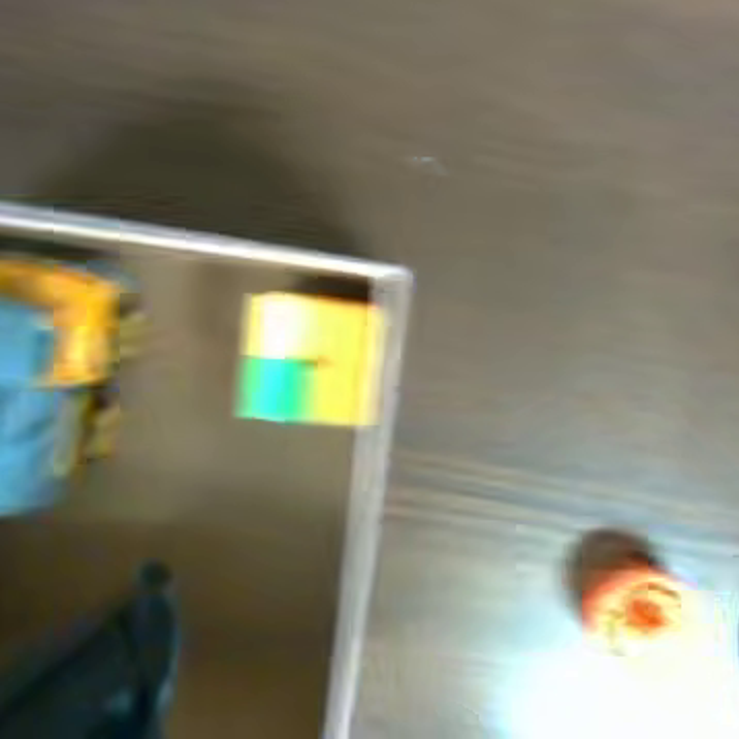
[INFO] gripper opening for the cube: 2.2 in
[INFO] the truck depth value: 9.6 in
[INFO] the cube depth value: 10.8 in
